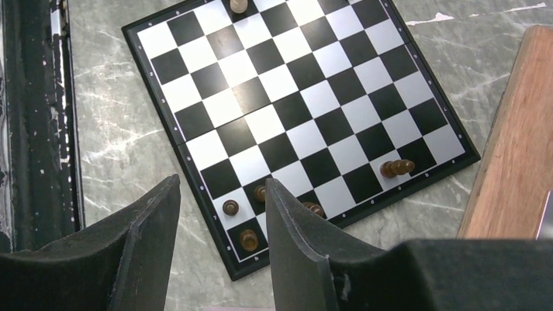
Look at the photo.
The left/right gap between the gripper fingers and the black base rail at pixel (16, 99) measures 23 cm to the left.
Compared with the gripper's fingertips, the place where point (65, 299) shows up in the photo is lower.
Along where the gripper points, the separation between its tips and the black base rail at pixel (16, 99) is 18 cm.
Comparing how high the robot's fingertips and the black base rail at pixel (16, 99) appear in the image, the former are lower.
